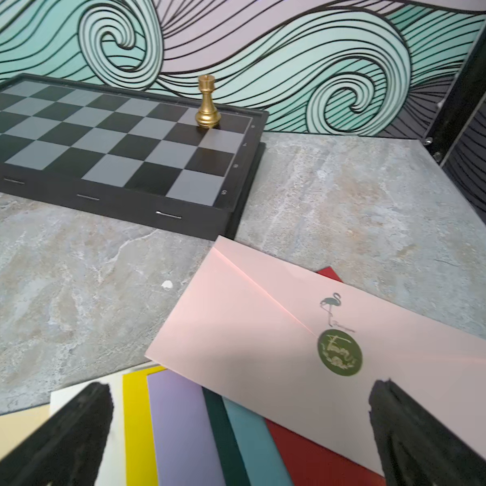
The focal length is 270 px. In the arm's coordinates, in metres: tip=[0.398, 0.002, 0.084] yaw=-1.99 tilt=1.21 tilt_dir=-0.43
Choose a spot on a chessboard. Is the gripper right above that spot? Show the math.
Chessboard: pixel (92, 143)
Going straight down, the gripper lands at: (232, 437)
Gap right in the image ≈ -0.150 m
Gap up in the image ≈ 0.231 m
Image right, in the arm's axes = (cos(yaw), sin(yaw)) = (cos(-1.99), sin(-1.99)) = (-0.407, -0.913)
Image up, in the arm's axes = (-sin(yaw), cos(yaw)) = (0.913, -0.407)
Move = gap right × image right + gap up × image up = -0.150 × (-0.407, -0.913) + 0.231 × (0.913, -0.407) = (0.272, 0.043) m
Goal = tip + move = (0.398, 0.002) + (0.272, 0.043) = (0.670, 0.045) m
Distance to move = √(0.272² + 0.043²) = 0.275 m
Lined up (within 0.02 m)? 0.275 ≥ 0.02, so no
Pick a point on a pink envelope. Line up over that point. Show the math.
Pink envelope: pixel (261, 328)
Going straight down, the gripper lands at: (232, 437)
Gap right in the image ≈ 0.018 m
Gap up in the image ≈ 0.058 m
Image right, in the arm's axes = (cos(yaw), sin(yaw)) = (cos(-1.99), sin(-1.99)) = (-0.407, -0.913)
Image up, in the arm's axes = (-sin(yaw), cos(yaw)) = (0.913, -0.407)
Move = gap right × image right + gap up × image up = 0.018 × (-0.407, -0.913) + 0.058 × (0.913, -0.407) = (0.046, -0.040) m
Goal = tip + move = (0.398, 0.002) + (0.046, -0.040) = (0.444, -0.038) m
Distance to move = √(0.046² + (-0.040)²) = 0.061 m
Lined up before the move (within 0.02 m)? 0.061 ≥ 0.02, so no
